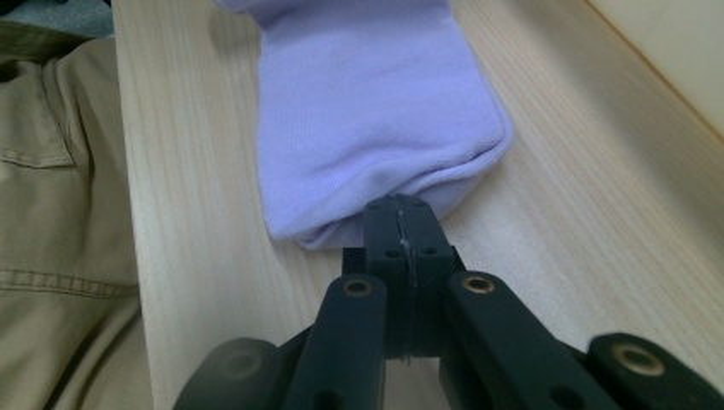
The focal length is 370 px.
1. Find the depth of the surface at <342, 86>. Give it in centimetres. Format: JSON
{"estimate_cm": 14.1}
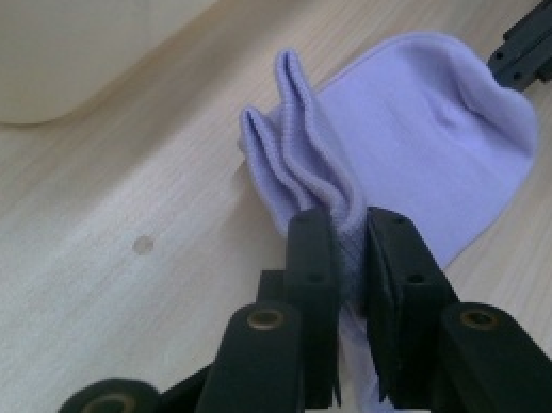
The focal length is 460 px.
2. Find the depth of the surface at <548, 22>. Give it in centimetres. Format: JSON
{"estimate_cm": 17.7}
